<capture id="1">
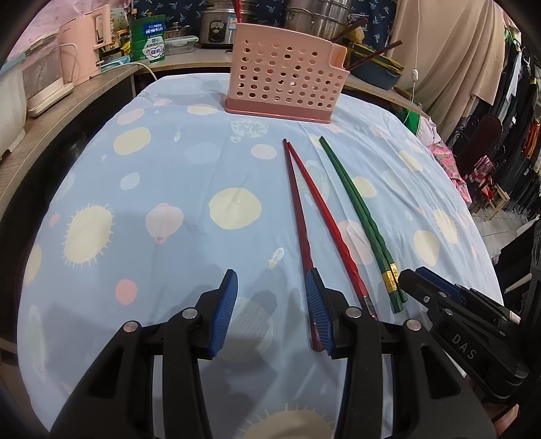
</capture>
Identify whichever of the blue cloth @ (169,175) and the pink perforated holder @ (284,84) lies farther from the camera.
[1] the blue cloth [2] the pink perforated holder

2

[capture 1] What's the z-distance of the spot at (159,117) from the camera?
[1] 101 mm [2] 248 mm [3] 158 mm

2

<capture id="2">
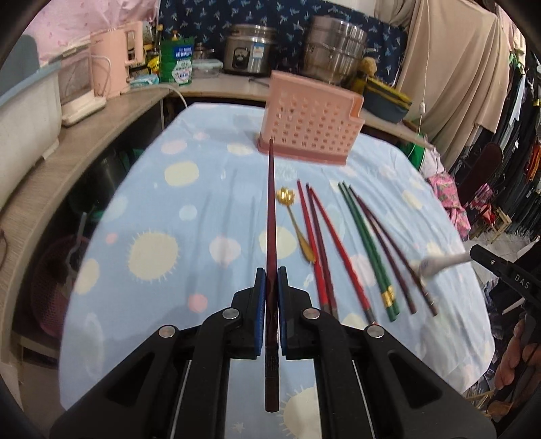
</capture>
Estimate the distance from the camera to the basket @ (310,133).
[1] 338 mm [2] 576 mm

1

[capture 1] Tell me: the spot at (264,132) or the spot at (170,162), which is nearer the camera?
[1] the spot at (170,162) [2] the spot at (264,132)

1

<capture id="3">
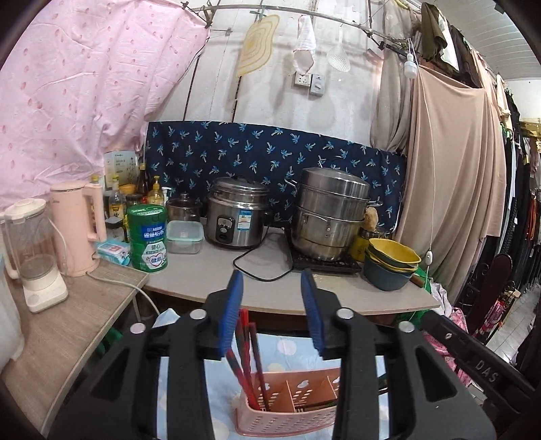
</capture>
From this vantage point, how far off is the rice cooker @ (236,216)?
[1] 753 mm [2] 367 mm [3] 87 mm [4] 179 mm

1

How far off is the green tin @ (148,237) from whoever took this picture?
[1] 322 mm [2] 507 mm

2

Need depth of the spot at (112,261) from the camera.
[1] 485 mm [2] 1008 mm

1

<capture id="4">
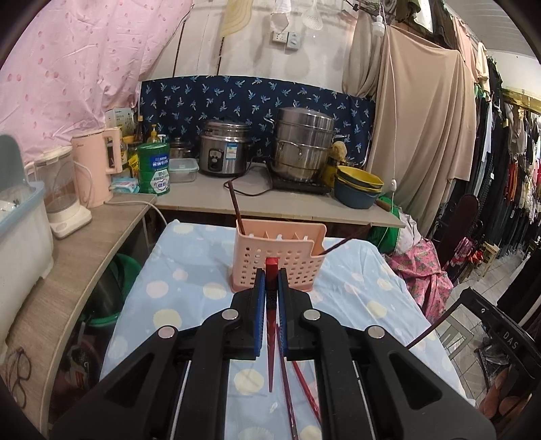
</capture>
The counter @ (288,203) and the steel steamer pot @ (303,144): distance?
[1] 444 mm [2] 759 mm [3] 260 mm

3

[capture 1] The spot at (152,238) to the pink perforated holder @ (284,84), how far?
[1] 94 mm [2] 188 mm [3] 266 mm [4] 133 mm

3

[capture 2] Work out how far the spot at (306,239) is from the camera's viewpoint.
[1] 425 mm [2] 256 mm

2

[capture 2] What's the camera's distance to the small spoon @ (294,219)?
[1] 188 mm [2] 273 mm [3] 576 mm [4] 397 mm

2

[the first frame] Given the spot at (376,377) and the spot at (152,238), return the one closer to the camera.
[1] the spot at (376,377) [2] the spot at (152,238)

1

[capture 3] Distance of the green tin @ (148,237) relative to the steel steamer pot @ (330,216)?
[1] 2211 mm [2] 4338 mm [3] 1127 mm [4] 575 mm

4

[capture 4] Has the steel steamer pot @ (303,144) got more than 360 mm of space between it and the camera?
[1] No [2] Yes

2

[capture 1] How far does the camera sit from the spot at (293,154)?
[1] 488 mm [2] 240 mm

2

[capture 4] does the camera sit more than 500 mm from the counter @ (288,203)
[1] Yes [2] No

1

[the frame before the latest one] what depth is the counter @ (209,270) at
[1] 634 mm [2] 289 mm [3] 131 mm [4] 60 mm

1

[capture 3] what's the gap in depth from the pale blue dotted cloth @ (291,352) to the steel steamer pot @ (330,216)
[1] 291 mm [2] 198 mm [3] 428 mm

1

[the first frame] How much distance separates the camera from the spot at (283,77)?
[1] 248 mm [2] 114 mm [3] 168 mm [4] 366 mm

1

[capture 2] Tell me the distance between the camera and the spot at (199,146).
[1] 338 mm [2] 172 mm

1

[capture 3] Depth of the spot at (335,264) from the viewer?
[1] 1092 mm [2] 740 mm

2

